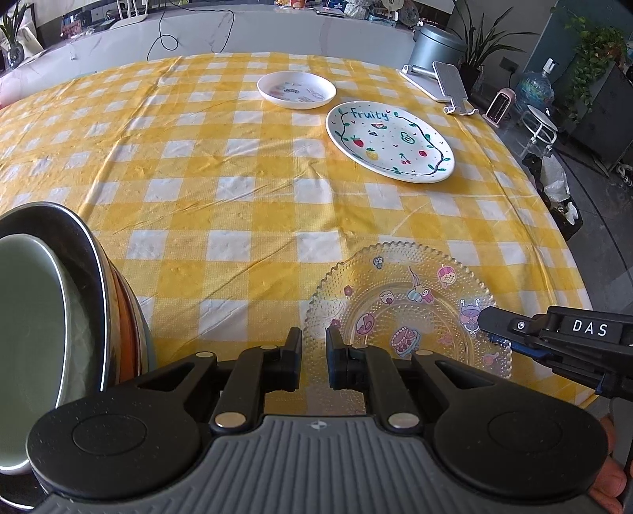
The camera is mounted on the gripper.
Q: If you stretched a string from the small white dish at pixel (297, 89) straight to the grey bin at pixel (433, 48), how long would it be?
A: The 3D distance between the small white dish at pixel (297, 89) and the grey bin at pixel (433, 48) comes to 119.1 cm.
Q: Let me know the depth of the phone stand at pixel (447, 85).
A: In camera coordinates, the phone stand at pixel (447, 85) has a depth of 37.2 cm.
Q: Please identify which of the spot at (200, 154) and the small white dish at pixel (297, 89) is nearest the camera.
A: Of the spot at (200, 154) and the small white dish at pixel (297, 89), the camera is closer to the spot at (200, 154).
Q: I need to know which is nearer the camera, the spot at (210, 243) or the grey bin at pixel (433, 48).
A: The nearer to the camera, of the spot at (210, 243) and the grey bin at pixel (433, 48), is the spot at (210, 243).
